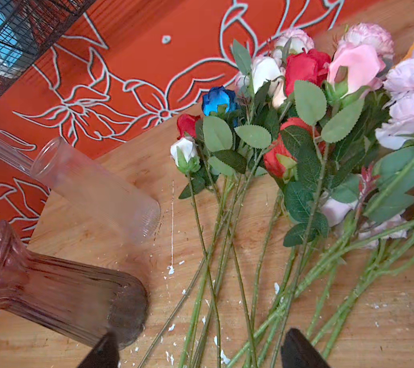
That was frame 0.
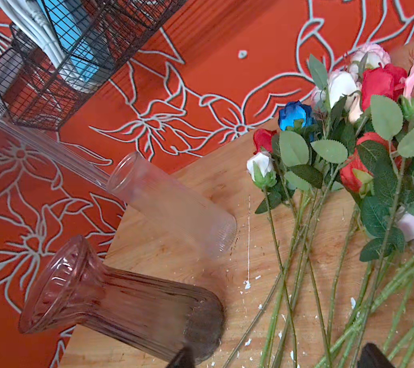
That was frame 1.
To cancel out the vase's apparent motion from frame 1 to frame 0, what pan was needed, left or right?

left

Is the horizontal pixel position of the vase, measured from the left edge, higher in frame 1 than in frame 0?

yes

